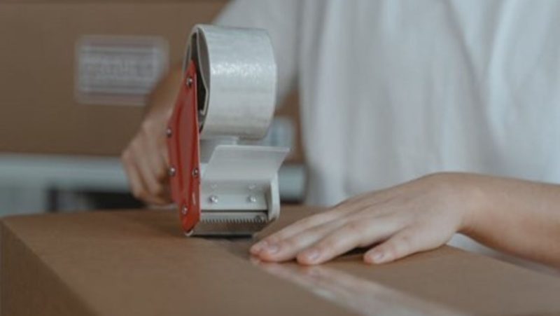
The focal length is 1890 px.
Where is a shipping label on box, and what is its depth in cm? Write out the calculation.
Location: (119, 69)
Opposite edges: (75, 78), (168, 57)
Size in pixels = sqrt((168 - 75)**2 + (78 - 57)**2) = 95 px
Real size ~ 10.9 cm
Depth = focal length * real size / size in pixels = 1890 * 10.9 / 95 = 216.9 cm
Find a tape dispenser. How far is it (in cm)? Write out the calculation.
Location: (225, 134)
Opposite edges: (223, 235), (227, 29)
Size in pixels = sqrt((227 - 223)**2 + (235 - 29)**2) = 206 px
Real size ~ 15.6 cm
Depth = focal length * real size / size in pixels = 1890 * 15.6 / 206 = 143.1 cm
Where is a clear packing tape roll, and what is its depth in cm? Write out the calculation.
Location: (234, 81)
Opposite edges: (225, 28), (242, 137)
Size in pixels = sqrt((242 - 225)**2 + (137 - 28)**2) = 110 px
Real size ~ 8.2 cm
Depth = focal length * real size / size in pixels = 1890 * 8.2 / 110 = 140.9 cm
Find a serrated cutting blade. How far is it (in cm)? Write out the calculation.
Location: (229, 223)
Opposite edges: (187, 233), (268, 221)
Size in pixels = sqrt((268 - 187)**2 + (233 - 221)**2) = 82 px
Real size ~ 6.3 cm
Depth = focal length * real size / size in pixels = 1890 * 6.3 / 82 = 145.2 cm
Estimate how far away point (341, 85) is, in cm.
187.2
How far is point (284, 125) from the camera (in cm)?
213.8
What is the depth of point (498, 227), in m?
1.487
